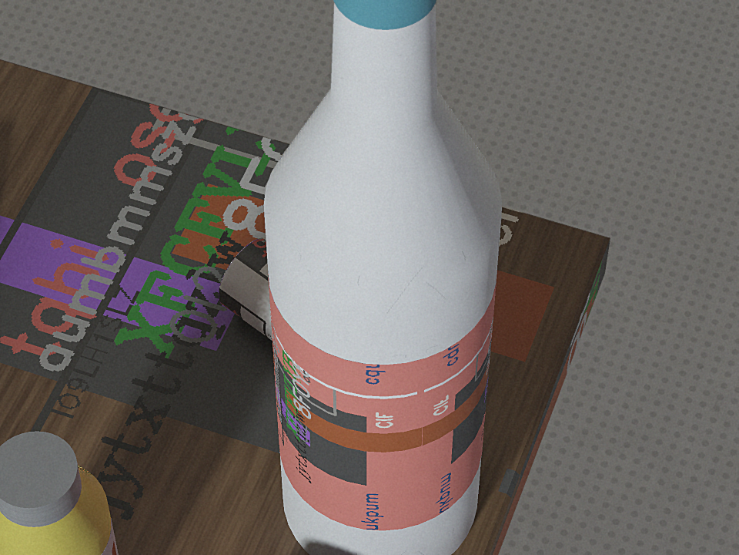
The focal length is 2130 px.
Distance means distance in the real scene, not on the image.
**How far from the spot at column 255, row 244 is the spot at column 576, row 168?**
86.6 cm

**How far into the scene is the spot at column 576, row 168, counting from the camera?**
169.9 cm

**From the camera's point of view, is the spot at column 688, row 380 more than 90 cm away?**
yes

